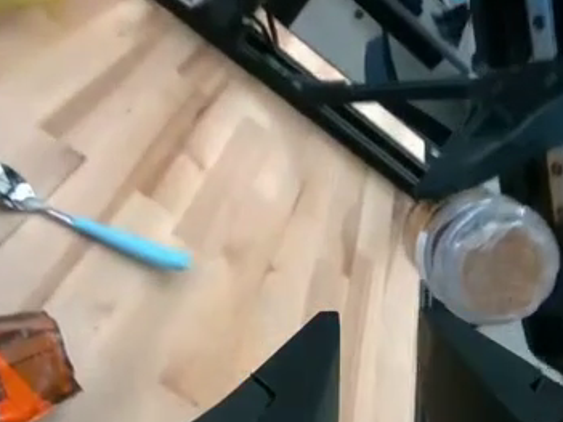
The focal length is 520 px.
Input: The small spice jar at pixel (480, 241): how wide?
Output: That'd be about 4.2 cm.
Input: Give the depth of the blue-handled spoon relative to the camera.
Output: 34.4 cm or so.
